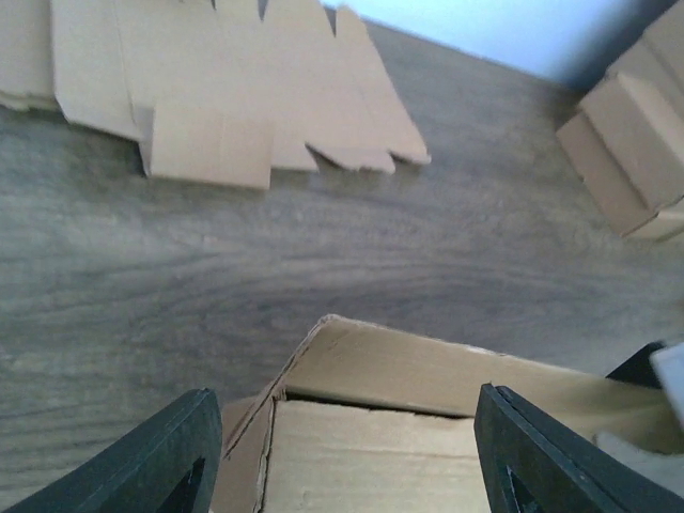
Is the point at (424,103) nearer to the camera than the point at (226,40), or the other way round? the point at (226,40)
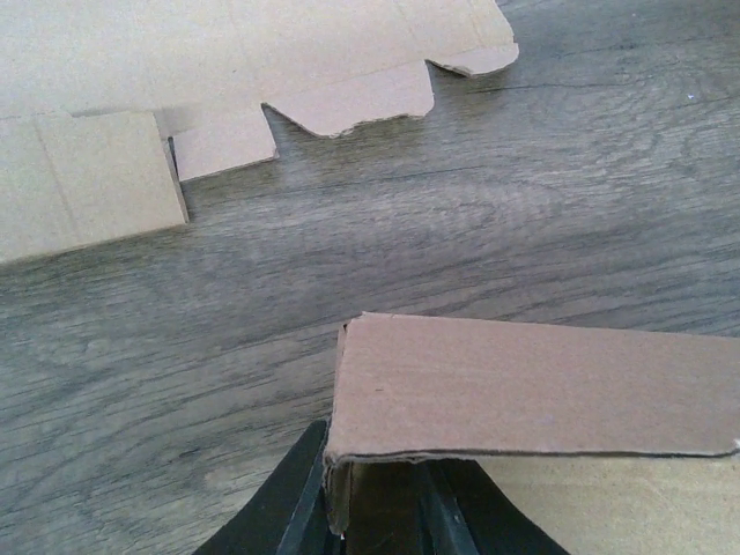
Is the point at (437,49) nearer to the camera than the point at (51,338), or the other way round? the point at (51,338)
